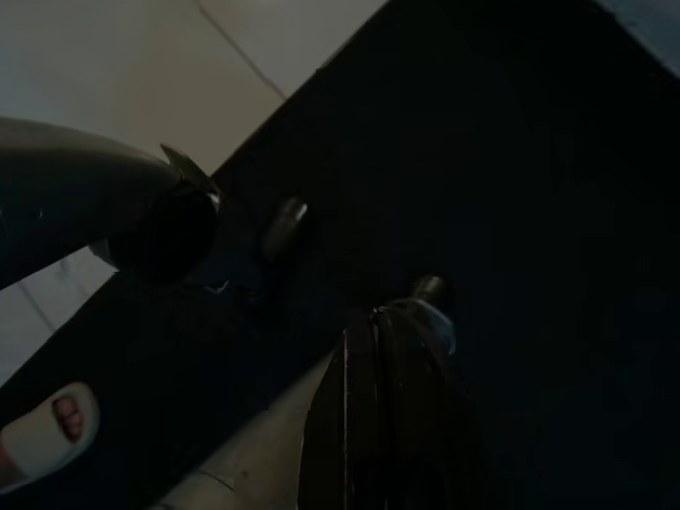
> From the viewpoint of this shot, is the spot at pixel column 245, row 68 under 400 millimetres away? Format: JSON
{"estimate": false}
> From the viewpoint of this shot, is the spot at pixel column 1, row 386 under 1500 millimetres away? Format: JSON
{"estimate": true}
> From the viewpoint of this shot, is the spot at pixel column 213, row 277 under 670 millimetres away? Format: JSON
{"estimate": true}
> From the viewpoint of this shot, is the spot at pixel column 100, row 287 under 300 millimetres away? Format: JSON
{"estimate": false}
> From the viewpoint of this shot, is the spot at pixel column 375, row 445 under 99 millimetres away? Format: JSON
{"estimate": true}
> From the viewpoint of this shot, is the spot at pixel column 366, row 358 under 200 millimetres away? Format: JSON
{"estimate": true}
